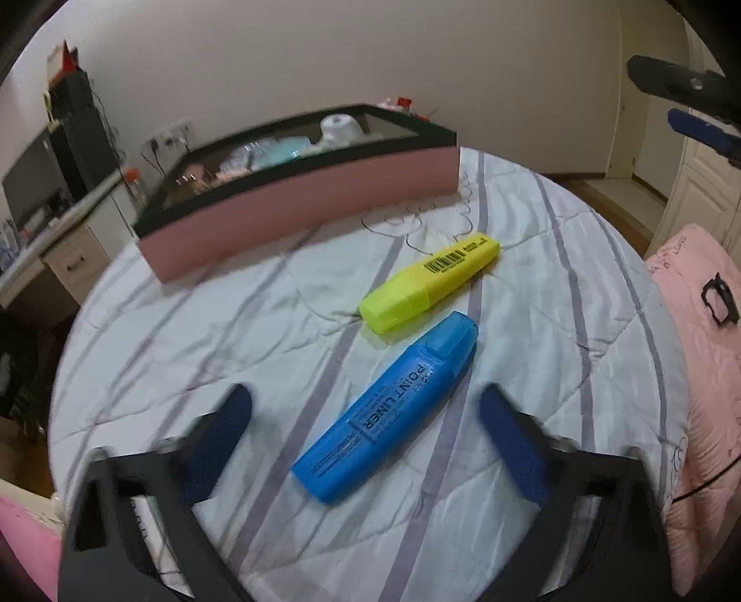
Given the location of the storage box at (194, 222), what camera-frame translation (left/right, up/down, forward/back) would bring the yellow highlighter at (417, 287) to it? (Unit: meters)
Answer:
left 0.152 m; up 0.052 m; forward 0.035 m
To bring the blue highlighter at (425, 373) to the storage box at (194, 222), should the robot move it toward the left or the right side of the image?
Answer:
left
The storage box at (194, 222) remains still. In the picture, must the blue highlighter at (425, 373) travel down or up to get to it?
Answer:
up
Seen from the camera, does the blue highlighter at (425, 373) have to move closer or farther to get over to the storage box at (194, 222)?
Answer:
farther
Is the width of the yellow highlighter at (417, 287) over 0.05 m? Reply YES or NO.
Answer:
NO
